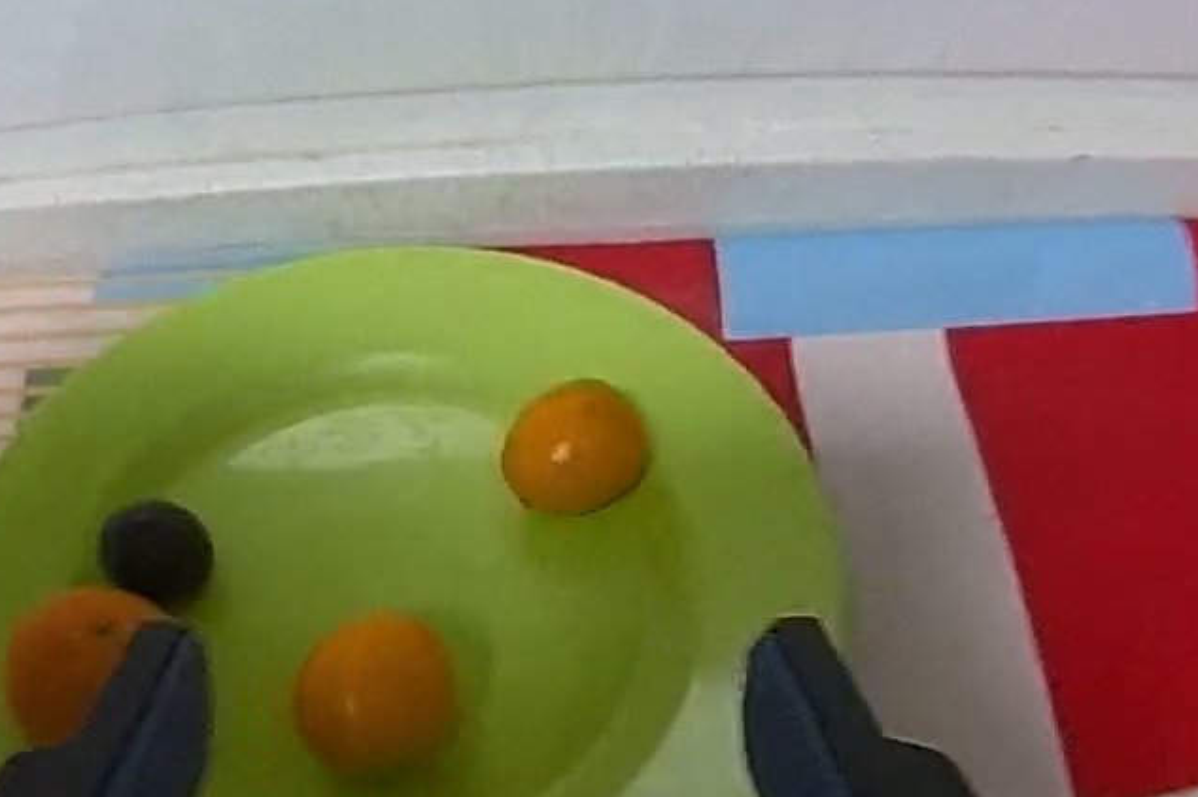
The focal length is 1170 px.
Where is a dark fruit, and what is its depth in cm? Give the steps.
Pixel: (150, 550)
Endpoints: (102, 525), (211, 577)
Span in pixels = √((211 - 102)² + (577 - 525)²) = 121 px
Physical span ≈ 2.9 cm
Depth = focal length × physical span / span in pixels = 1170 × 2.9 / 121 = 28.0 cm
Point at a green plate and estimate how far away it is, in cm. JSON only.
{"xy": [327, 405], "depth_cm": 31.5}
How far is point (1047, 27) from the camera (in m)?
0.30
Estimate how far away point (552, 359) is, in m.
0.31
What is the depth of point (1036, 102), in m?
0.32
